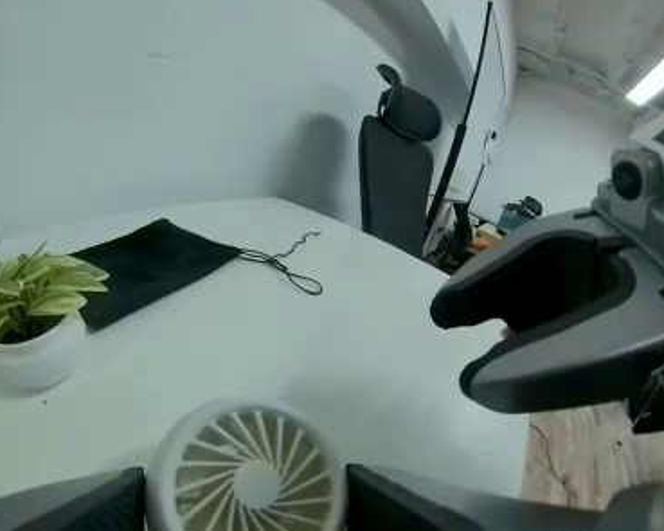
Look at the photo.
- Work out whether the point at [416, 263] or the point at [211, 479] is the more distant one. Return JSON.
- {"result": "point at [416, 263]"}
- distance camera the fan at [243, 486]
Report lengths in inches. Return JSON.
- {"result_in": 2.7}
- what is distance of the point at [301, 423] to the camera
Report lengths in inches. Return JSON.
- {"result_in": 3.7}
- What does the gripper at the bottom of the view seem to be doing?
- Holding a small round fan
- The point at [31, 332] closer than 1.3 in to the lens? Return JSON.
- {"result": false}
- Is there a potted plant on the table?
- Yes, a leafy green plant in a white pot sits on the left.
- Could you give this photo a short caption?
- Gripper at work over a white tabletop
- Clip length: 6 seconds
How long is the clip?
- 6 seconds
